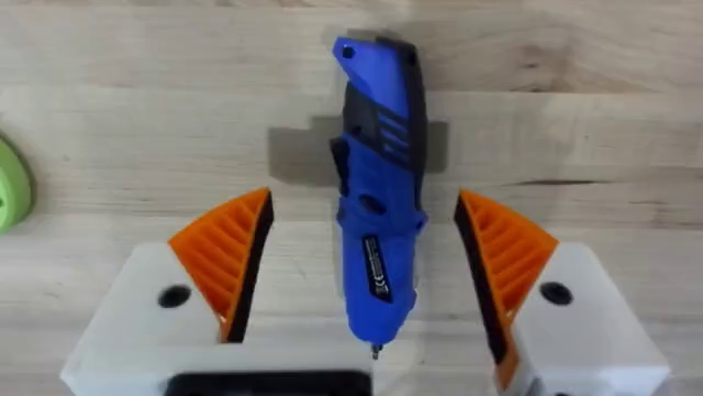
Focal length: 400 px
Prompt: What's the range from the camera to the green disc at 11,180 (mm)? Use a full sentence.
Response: The green disc at 11,180 sits 258 mm from the camera.

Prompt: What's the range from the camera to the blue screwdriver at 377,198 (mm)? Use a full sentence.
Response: The blue screwdriver at 377,198 sits 229 mm from the camera.

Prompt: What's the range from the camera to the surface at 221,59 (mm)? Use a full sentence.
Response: The surface at 221,59 sits 242 mm from the camera.

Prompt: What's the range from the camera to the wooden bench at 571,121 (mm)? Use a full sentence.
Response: The wooden bench at 571,121 sits 249 mm from the camera.

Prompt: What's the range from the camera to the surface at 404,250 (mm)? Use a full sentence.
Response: The surface at 404,250 sits 244 mm from the camera.

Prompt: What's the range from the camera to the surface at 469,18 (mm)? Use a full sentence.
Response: The surface at 469,18 sits 228 mm from the camera.

